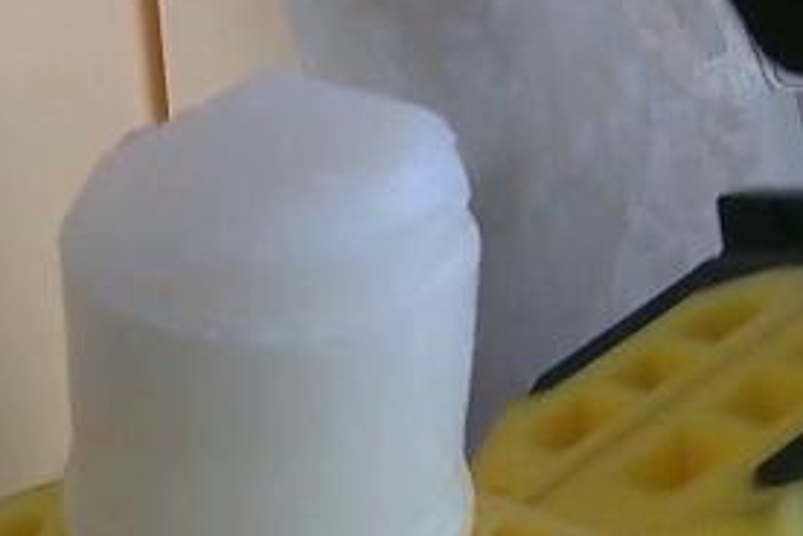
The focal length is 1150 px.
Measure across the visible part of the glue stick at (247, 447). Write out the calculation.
Real size ≈ 2.2 cm
Edge pixels: (74, 447), (461, 447)
Size in the image = 461 - 74 = 387 px
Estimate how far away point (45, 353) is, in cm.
11.0
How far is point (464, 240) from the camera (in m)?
0.06
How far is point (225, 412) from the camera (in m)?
0.06
